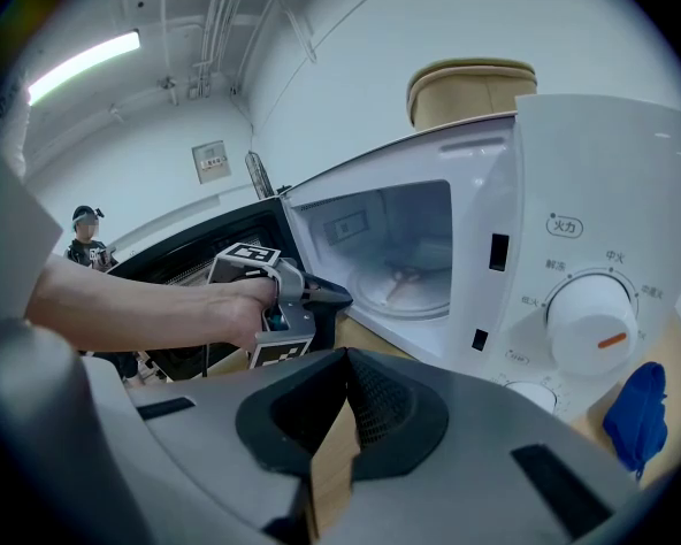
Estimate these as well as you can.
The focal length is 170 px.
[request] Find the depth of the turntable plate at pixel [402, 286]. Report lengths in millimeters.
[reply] 297 mm.
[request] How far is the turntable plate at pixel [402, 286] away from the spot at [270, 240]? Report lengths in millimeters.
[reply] 257 mm.
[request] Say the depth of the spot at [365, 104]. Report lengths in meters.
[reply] 0.727 m.
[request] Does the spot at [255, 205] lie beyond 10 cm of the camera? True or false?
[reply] True.
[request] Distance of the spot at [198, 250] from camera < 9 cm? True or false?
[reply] False.
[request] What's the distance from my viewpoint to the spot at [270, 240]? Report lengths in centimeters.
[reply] 31.6 cm.
